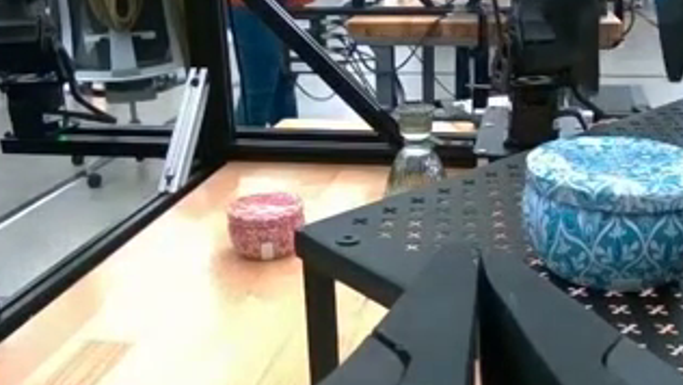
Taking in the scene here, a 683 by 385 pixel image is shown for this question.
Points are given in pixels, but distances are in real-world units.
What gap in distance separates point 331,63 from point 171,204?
226 millimetres

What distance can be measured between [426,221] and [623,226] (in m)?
0.09

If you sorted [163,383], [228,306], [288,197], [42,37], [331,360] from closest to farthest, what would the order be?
[331,360], [163,383], [228,306], [288,197], [42,37]

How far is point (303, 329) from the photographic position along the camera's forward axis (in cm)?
46.9

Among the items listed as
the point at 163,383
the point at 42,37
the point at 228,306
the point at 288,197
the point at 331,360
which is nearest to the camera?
the point at 331,360

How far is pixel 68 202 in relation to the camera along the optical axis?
9.421ft

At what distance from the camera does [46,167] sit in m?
3.34

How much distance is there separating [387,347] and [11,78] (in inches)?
35.62

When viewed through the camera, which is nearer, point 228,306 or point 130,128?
point 228,306

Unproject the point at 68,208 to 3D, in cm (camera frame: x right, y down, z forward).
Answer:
(-104.9, 5.9, 282.0)

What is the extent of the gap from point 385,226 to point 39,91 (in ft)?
2.37

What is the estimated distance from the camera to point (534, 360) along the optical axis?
73 mm

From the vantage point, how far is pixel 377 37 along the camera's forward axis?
1821mm

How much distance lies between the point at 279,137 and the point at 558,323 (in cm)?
79.2

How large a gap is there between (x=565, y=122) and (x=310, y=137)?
30.8cm

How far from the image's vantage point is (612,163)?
0.22 metres

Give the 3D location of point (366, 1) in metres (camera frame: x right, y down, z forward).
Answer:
(0.080, -0.589, 2.119)

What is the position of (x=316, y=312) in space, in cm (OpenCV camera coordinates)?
(-0.9, 4.9, 28.9)

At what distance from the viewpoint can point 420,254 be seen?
25.6 centimetres

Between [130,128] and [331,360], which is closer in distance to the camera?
[331,360]

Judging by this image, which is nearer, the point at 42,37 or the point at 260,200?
the point at 260,200

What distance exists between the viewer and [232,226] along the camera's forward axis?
0.58m

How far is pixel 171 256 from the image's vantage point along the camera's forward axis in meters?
0.59
